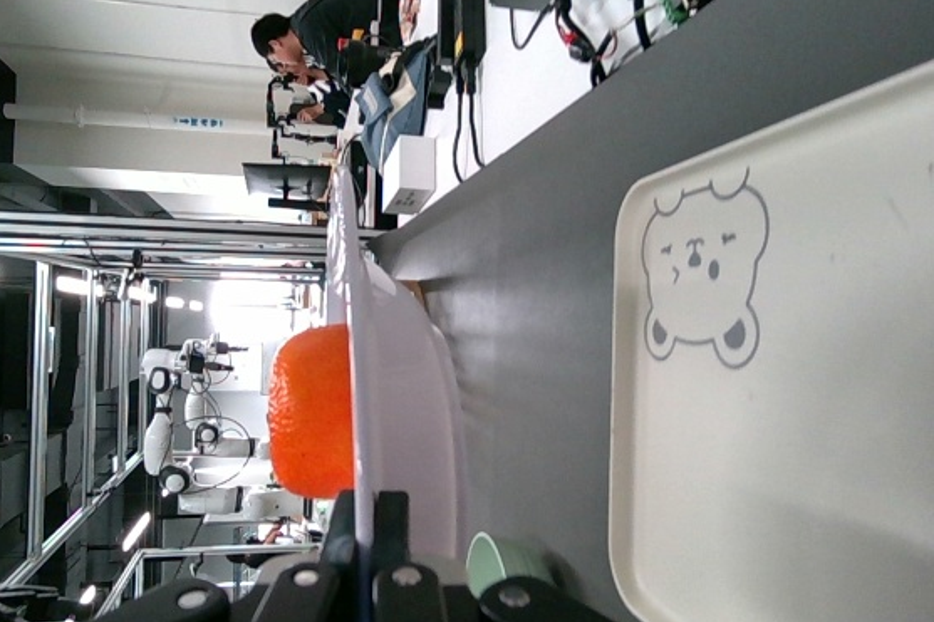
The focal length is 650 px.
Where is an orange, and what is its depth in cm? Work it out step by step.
Pixel: (309, 413)
Edge pixels: (306, 330), (312, 497)
Size in pixels = √((312 − 306)² + (497 − 330)²) = 167 px
Actual size ≈ 5.9 cm
Depth = focal length × actual size / size in pixels = 650 × 5.9 / 167 = 23.0 cm
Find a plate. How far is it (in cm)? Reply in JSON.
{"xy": [403, 391], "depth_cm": 17.8}
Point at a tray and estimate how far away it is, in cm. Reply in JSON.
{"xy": [802, 476], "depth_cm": 28.0}
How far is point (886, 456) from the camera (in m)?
0.242
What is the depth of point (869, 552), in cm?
24.5
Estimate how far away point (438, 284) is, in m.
1.011
